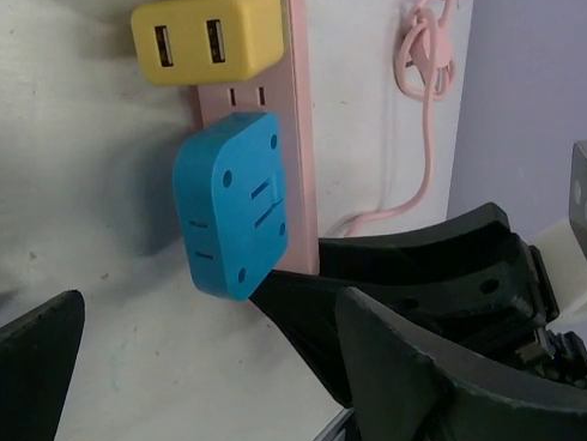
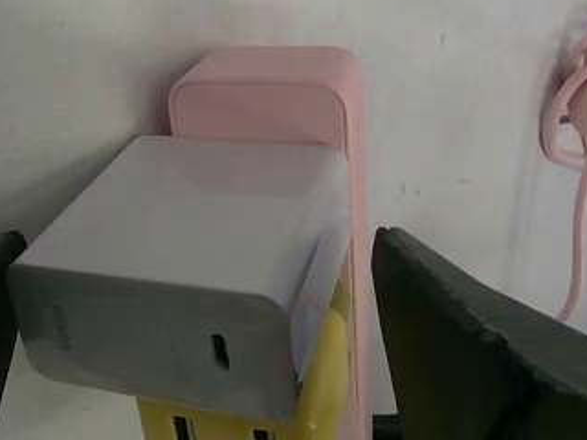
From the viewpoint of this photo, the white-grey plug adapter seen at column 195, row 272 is 0.124 meters away.
